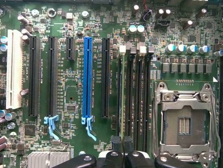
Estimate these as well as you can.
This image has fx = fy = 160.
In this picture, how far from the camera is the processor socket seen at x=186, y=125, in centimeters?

Somewhere near 19.2 cm.

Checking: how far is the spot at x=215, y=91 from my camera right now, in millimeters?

The depth is 194 mm.

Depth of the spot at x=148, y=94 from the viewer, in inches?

It's roughly 7.5 in from the lens.

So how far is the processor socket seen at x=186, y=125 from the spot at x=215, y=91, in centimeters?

Looks like 5.6 cm.

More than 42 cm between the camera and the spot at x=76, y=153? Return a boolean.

False

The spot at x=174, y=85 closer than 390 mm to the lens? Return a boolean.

True

